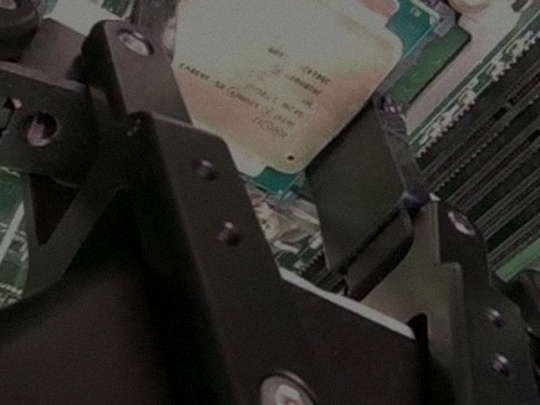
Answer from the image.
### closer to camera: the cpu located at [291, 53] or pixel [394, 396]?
Pixel [394, 396].

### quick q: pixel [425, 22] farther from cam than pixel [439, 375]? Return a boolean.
True

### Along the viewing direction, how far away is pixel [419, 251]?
~12.0 cm.

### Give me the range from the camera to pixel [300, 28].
~13.6 cm.

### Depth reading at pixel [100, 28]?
~11.4 cm.

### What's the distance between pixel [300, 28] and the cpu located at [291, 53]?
~0.5 cm.

